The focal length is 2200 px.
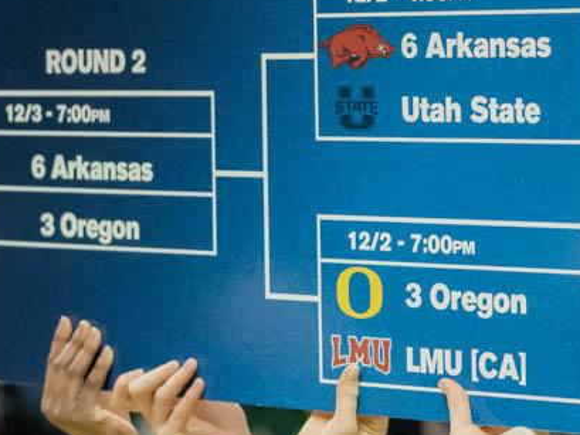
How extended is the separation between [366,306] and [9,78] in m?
0.74

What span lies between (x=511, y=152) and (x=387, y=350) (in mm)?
295

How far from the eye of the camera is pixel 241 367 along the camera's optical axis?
2799 mm

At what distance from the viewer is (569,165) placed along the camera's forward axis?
2.44 metres

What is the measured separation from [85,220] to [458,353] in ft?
2.24

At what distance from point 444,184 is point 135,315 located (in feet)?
1.84

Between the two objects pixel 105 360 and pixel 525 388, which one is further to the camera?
pixel 105 360

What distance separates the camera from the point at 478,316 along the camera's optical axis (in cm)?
253

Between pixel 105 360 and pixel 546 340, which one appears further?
pixel 105 360

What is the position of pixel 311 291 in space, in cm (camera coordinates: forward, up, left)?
(271, -9, -3)

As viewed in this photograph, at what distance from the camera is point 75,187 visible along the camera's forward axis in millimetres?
3024

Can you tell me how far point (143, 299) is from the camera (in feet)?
9.60

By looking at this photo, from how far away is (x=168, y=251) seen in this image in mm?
2896

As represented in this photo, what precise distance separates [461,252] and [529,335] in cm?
13

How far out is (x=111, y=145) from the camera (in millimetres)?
2978

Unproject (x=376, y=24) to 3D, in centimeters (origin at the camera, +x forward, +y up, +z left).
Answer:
(263, 23, -10)

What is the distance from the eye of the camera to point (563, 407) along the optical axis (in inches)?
96.5

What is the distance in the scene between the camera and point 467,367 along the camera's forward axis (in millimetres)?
2538

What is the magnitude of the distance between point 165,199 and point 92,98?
198 millimetres

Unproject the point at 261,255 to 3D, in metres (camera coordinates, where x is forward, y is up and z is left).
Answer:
(2.77, -0.05, 0.04)
